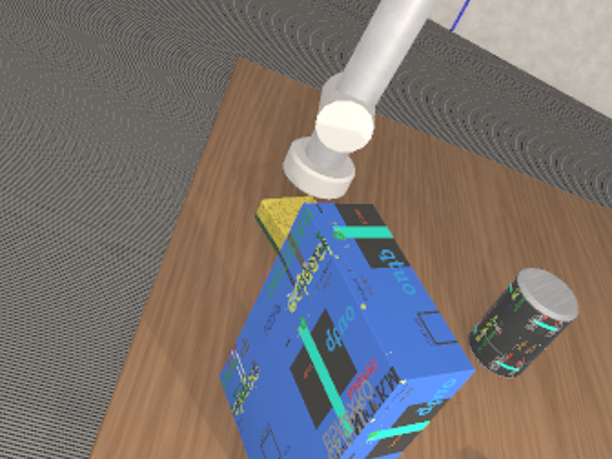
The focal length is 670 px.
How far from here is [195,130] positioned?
1991mm

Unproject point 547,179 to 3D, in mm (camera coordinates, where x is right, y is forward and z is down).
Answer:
(971, 2660, -201)

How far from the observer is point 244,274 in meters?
0.702

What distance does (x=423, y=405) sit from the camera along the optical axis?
1.358 ft

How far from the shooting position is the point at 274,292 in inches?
19.81

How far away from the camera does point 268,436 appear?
0.512m

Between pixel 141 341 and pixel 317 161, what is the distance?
34.7 centimetres

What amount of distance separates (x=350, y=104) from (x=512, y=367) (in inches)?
13.63

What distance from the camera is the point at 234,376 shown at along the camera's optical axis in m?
0.566

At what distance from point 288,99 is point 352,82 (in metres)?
0.252

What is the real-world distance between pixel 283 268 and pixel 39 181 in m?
1.272

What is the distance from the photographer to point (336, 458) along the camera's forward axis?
1.411 ft

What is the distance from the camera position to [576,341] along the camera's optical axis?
83.5 cm

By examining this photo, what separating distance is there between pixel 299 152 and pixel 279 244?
0.160 metres

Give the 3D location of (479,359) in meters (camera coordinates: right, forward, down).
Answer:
(0.194, 0.729, 0.145)

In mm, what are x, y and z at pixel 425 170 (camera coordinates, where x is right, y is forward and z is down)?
(181, 1010, -89)

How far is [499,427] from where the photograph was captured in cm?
67.5
